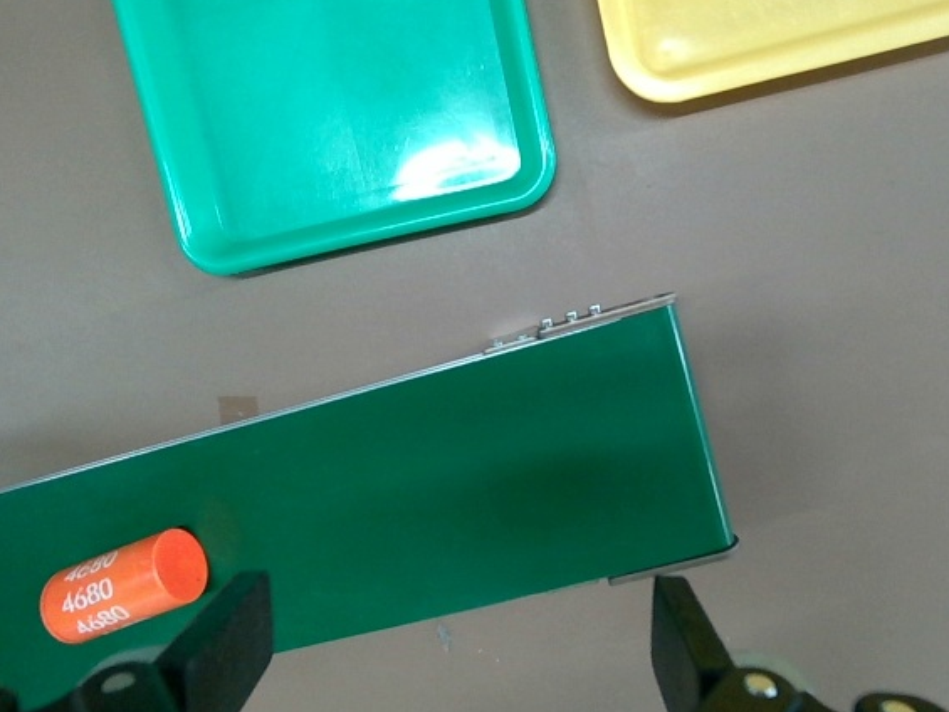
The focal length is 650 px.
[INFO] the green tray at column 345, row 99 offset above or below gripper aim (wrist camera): Up by 197 mm
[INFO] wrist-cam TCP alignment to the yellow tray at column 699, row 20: Right by 131 mm; up by 239 mm
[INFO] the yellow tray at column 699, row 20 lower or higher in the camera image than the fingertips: Higher
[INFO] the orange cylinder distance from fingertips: 300 mm
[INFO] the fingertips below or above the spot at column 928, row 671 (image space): Above
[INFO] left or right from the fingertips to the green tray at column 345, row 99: Left
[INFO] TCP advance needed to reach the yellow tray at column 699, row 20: 267 mm
